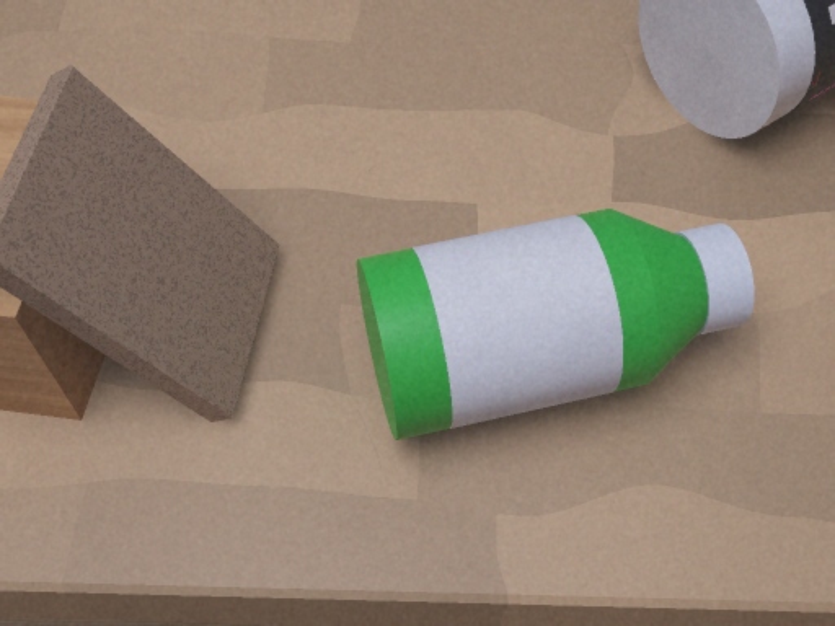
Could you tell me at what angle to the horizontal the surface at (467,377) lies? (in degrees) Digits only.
58
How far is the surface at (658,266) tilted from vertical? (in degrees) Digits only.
56
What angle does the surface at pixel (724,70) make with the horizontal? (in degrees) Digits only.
90
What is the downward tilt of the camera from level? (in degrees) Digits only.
57
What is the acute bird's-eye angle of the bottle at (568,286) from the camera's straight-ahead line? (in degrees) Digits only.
77
